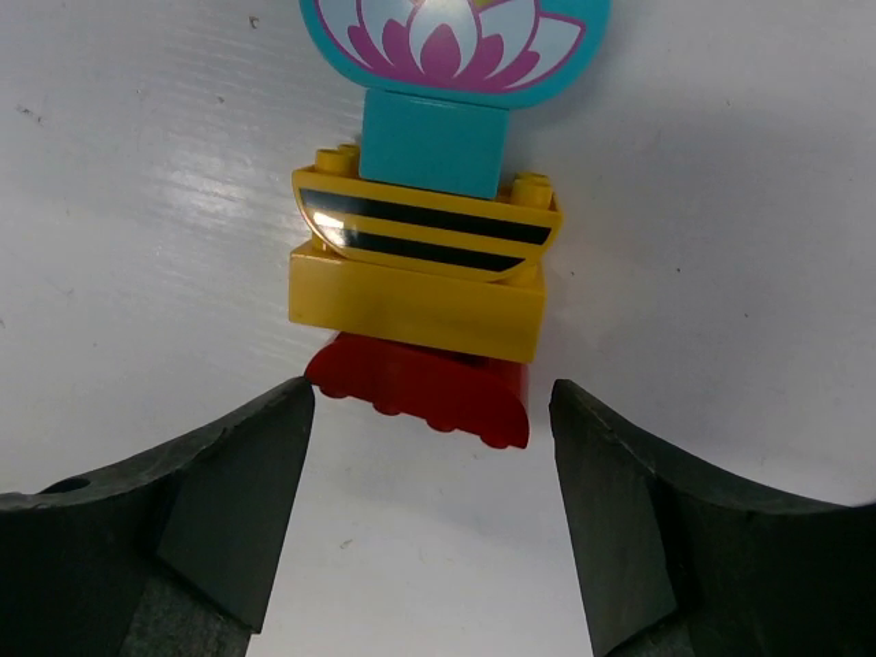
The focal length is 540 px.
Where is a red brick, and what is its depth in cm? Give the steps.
Location: (424, 386)
Endpoints: (305, 370), (526, 409)
Apparent size = sqrt((526 - 305)**2 + (409 - 370)**2) = 224 px
True size ~ 5.9 cm
Depth = focal length * true size / apparent size = 540 * 5.9 / 224 = 14.2 cm
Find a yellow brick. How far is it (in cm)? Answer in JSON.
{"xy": [418, 304], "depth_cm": 13.3}
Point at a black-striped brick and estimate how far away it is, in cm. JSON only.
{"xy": [430, 221], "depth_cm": 12.5}
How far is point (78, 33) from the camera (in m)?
0.15
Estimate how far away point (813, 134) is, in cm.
13.6
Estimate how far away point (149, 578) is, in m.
0.07
